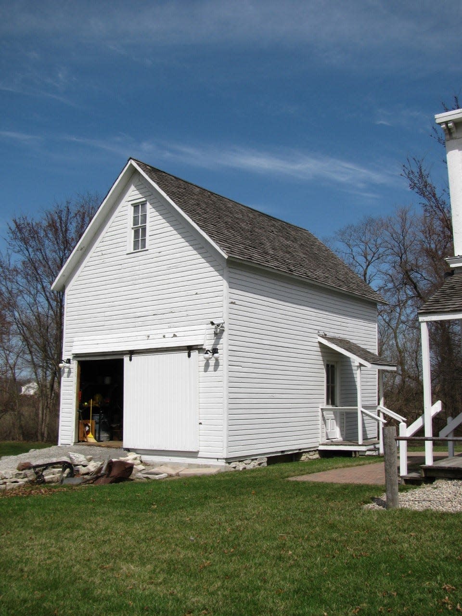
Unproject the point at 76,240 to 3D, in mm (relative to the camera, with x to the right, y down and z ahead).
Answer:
(-8660, -3797, 34500)

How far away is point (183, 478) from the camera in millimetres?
14047

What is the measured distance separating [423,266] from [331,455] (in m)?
19.4

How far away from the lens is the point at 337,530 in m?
7.86

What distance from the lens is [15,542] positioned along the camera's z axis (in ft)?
26.7

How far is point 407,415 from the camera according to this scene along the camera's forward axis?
34125 millimetres

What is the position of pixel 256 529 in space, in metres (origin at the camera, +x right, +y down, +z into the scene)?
(0.34, 2.95, 8.19)

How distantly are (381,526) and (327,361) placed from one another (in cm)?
1133

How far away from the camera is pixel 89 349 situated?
706 inches

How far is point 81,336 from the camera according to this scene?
1842 cm

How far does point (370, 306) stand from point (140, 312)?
9113 millimetres

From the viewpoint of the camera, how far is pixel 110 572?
6.69 metres

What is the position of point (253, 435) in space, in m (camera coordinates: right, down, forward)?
(0.57, 3.20, 15.40)

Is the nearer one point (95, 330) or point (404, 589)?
point (404, 589)

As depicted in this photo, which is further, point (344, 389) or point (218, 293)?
point (344, 389)

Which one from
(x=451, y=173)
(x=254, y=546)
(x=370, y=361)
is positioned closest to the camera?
(x=254, y=546)

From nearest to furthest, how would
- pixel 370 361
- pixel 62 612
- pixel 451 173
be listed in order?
pixel 62 612 → pixel 451 173 → pixel 370 361

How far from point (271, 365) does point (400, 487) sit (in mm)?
6186

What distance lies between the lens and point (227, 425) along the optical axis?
47.9 feet

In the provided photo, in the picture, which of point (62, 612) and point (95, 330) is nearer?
point (62, 612)

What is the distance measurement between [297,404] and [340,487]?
6158mm

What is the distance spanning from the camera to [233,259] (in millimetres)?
14984

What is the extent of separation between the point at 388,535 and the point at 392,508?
4.48 ft
